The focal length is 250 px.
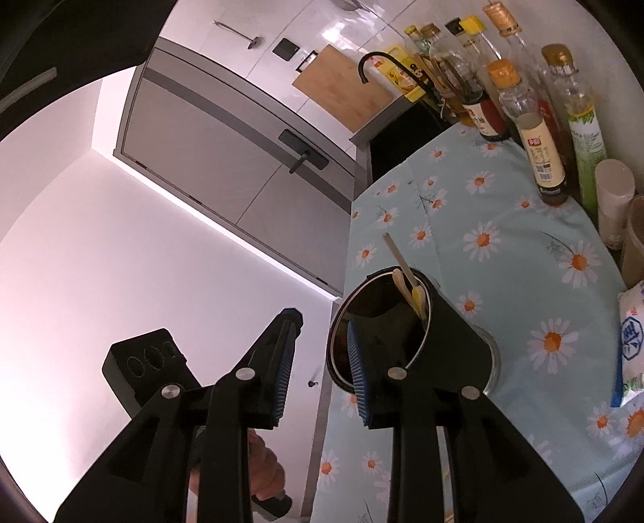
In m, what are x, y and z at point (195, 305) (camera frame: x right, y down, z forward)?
(-0.729, 0.229, 1.315)

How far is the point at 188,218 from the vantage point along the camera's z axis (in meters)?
1.480

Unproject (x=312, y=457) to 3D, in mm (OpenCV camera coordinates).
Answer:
(-46, 1296, 1319)

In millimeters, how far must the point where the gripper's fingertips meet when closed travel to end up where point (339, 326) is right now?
93

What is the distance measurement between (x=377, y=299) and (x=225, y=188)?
4.605 feet

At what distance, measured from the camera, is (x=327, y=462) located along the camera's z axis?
0.304 m

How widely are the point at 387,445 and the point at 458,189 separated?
17.38 inches

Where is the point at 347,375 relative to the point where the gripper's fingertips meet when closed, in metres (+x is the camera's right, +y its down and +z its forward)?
(0.022, 0.051, 0.055)

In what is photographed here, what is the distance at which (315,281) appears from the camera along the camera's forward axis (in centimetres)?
193.3

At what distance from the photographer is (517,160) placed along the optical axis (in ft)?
0.961

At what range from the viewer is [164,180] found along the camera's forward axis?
4.364 ft

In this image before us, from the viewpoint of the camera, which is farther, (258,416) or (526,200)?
(526,200)

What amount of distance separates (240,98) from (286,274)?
49.94 inches

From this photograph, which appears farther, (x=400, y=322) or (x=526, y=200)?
(x=526, y=200)

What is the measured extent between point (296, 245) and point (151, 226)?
98.6cm

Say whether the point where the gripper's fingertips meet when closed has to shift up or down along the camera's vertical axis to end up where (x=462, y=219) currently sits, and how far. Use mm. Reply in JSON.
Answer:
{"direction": "up", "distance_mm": 115}

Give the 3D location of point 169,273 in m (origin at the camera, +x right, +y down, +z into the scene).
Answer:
(-0.886, 0.040, 1.273)

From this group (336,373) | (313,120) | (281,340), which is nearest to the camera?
(281,340)

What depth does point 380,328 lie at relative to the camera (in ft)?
0.726

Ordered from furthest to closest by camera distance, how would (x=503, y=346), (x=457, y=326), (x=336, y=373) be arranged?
1. (x=503, y=346)
2. (x=336, y=373)
3. (x=457, y=326)

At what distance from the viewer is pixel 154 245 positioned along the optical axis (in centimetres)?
126.2

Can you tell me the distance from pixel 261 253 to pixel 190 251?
53.3cm

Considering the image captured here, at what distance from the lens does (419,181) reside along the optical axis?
0.512 m

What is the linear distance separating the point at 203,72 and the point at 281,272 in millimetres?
1439

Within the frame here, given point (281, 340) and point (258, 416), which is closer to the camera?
point (258, 416)

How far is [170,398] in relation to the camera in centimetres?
6.3

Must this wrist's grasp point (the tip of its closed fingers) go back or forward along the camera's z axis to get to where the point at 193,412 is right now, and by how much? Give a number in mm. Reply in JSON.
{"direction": "back", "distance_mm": 65}
